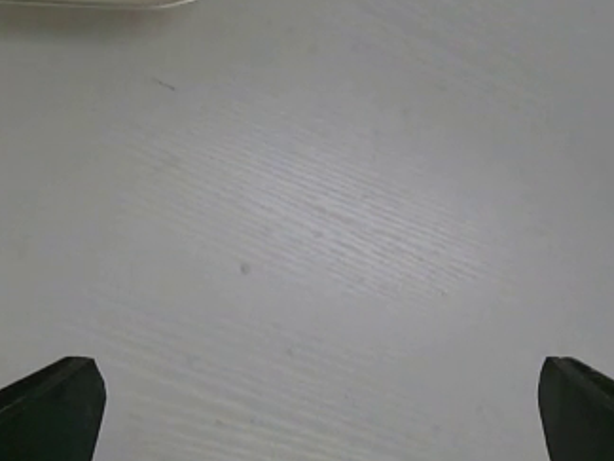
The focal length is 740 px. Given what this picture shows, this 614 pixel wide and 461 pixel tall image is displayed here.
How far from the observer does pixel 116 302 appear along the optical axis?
0.300 meters

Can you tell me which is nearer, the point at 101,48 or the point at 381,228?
the point at 101,48

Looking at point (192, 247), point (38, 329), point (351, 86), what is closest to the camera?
point (38, 329)

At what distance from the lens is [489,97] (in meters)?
0.358

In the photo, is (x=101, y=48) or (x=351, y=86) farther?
(x=351, y=86)

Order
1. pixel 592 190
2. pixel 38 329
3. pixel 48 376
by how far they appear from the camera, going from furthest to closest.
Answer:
pixel 592 190, pixel 38 329, pixel 48 376

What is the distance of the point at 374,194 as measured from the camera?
33.7 cm

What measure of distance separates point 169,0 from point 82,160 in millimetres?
70

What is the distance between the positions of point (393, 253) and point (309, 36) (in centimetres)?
10.2

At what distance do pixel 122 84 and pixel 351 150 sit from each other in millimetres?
101

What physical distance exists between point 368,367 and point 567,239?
124 mm

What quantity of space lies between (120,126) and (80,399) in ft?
0.596

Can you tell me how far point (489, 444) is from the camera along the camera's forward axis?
1.142ft

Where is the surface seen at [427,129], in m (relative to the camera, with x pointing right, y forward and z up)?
(0.056, 0.347, 0.046)

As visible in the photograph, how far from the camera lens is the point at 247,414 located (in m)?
0.313

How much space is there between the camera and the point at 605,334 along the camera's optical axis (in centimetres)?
37.3

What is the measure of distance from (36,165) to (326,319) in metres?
0.134

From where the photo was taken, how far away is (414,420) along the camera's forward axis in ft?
1.105

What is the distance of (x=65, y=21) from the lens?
0.301m

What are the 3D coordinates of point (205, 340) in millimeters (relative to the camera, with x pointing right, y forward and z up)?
(-42, 310, -46)

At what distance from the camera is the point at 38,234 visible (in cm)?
29.2

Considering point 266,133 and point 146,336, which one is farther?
point 266,133

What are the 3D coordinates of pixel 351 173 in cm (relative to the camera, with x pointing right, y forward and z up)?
(2.0, 33.4, 2.5)
